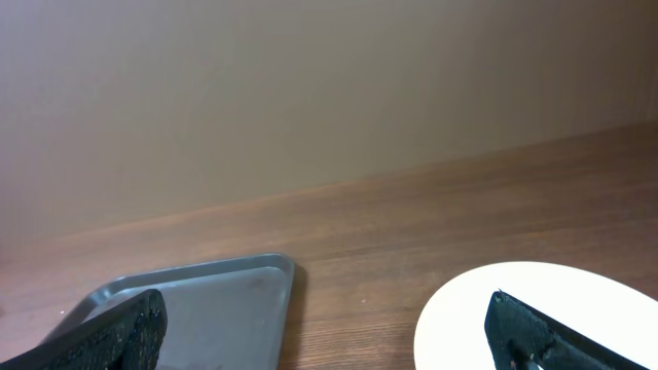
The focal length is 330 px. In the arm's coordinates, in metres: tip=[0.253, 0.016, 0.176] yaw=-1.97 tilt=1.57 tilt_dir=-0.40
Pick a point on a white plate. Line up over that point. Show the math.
White plate: at (592, 303)
Going straight down, the gripper lands: below the image
Gap right in the image ≈ 0.176 m
Gap up in the image ≈ 0.126 m
Image right, in the arm's axes = (cos(yaw), sin(yaw)) = (cos(-1.97), sin(-1.97)) = (-0.389, -0.921)
Image up, in the arm's axes = (-sin(yaw), cos(yaw)) = (0.921, -0.389)
Move = gap right × image right + gap up × image up = 0.176 × (-0.389, -0.921) + 0.126 × (0.921, -0.389) = (0.048, -0.211) m
Target = tip + move = (0.253, 0.016) + (0.048, -0.211) = (0.301, -0.195) m
Distance to move = √(0.048² + (-0.211)²) = 0.216 m
Already lined up (within 0.02 m)? 0.216 ≥ 0.02, so no
